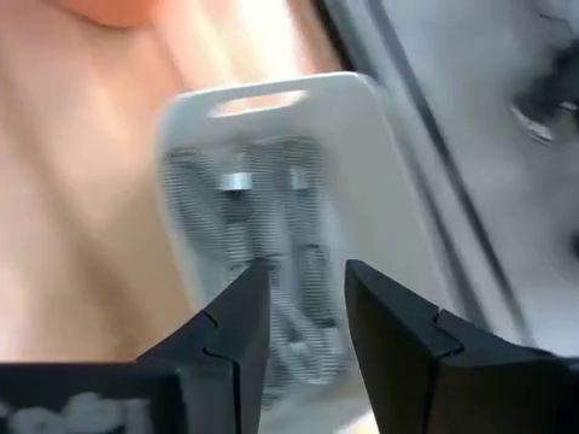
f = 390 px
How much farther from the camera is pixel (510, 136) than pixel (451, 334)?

Pixel (510, 136) is 68.6in farther back.

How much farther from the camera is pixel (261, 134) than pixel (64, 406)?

Pixel (261, 134) is 8.9in farther back.

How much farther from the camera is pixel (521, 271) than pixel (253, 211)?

Pixel (521, 271) is 56.2in farther back.

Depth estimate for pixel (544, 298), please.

Somewhere near 67.7in.

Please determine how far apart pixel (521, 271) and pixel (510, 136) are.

That's roughly 24.2in.

